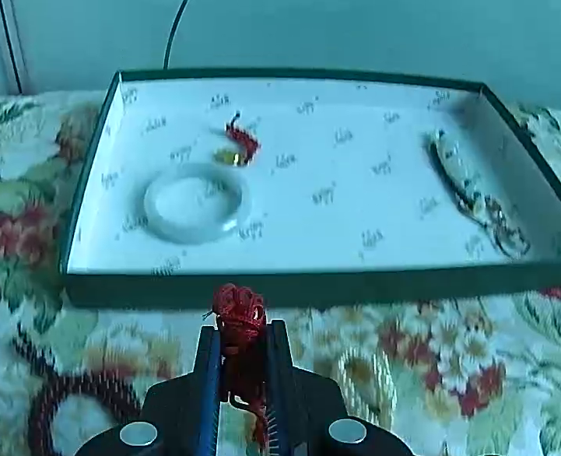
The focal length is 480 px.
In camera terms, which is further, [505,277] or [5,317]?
[505,277]

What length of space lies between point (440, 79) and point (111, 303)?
0.34m

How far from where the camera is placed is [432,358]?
25.0 cm

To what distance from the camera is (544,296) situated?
11.28 inches

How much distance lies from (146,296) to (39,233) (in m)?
0.10

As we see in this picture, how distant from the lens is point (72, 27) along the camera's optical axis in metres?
0.40

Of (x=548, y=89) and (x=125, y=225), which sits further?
(x=548, y=89)

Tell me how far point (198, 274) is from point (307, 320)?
0.07m

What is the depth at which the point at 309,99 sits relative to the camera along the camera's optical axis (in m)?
0.41

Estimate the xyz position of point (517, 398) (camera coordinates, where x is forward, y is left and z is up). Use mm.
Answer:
(234, -136, -96)

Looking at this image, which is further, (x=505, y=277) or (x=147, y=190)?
(x=147, y=190)

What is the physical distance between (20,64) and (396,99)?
37.3cm

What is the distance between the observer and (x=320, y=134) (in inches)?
14.97

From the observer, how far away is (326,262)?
0.29 meters

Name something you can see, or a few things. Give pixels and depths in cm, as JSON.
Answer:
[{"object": "charm", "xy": [239, 317], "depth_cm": 12.2}]

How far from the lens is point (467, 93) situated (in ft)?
1.36

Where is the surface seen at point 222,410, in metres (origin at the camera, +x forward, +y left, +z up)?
(0.221, 0.027, -0.089)

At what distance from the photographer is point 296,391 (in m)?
0.09
